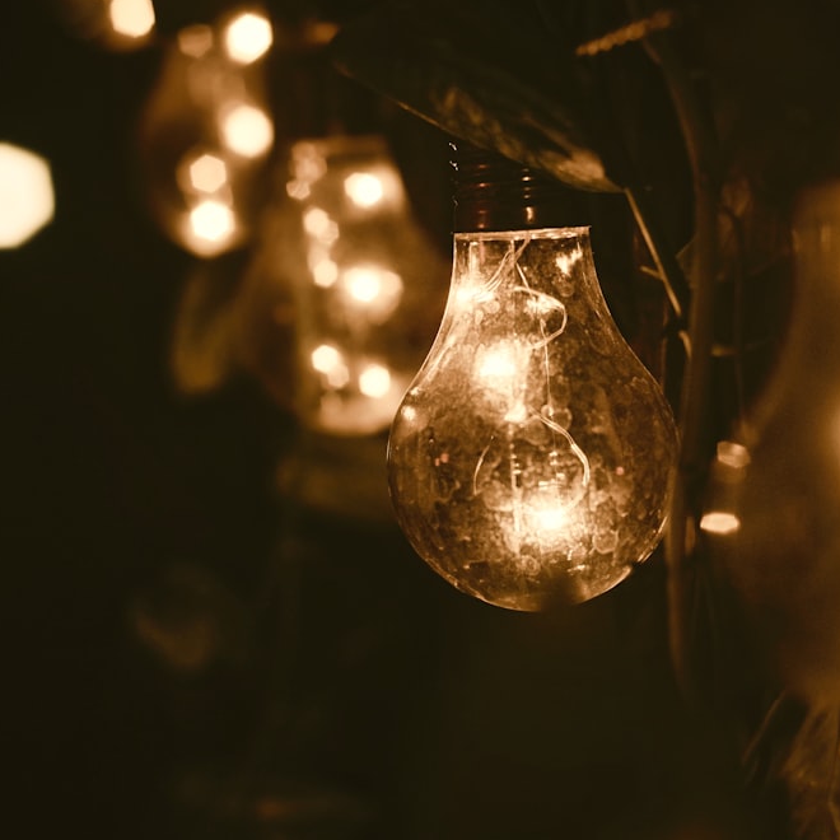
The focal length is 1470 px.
**Question:** Which lies at a shorter distance from the camera: the spot at (x=782, y=488) or the spot at (x=415, y=308)?
**Answer:** Between the spot at (x=782, y=488) and the spot at (x=415, y=308), the one that comes first in depth is the spot at (x=782, y=488).

**Question:** The light bulb neck at (x=508, y=195) is how far from the bulb glass envelope at (x=531, y=430)?
**Answer:** Measured in 3D, the distance from the bulb glass envelope at (x=531, y=430) to the light bulb neck at (x=508, y=195) is 5.0 centimetres.

**Question:** Is the light bulb neck at (x=508, y=195) more than 50 centimetres from where the picture was taken? Answer yes or no.
**Answer:** no

**Question:** distance camera the bulb glass envelope at (x=531, y=430)
**Answer:** The depth of the bulb glass envelope at (x=531, y=430) is 30.3 centimetres.

**Question:** How far would I have to move to get from the spot at (x=782, y=488) to the spot at (x=639, y=427) in a straight line?
**Answer:** The direct distance between the spot at (x=782, y=488) and the spot at (x=639, y=427) works out to 3.6 centimetres.

**Question:** what depth is the spot at (x=639, y=427) at
**Answer:** The spot at (x=639, y=427) sits 30.7 centimetres from the camera.

